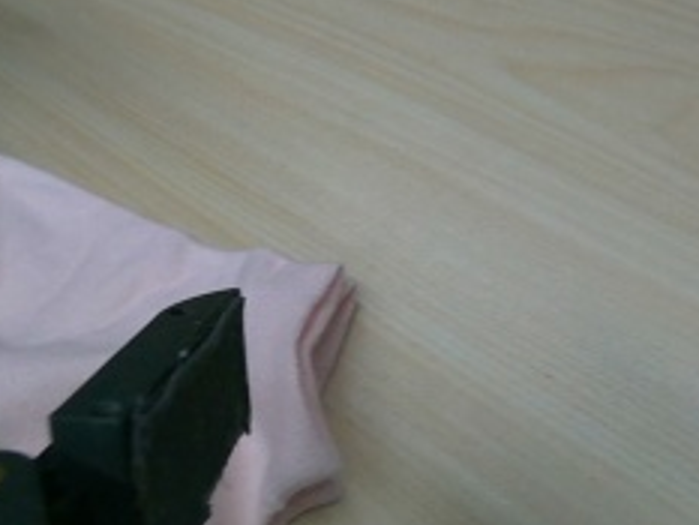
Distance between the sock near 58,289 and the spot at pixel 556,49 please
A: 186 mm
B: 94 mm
A
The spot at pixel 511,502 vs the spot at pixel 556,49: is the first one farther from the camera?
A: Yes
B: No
B
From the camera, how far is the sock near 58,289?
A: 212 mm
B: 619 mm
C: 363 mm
A
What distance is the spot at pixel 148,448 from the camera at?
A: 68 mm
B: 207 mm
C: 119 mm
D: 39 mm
A
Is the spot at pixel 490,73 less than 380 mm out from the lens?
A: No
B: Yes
B
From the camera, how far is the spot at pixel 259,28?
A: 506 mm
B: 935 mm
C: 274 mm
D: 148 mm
C
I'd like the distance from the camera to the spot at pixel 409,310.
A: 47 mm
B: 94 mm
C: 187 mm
C
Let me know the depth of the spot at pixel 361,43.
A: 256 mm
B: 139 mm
A
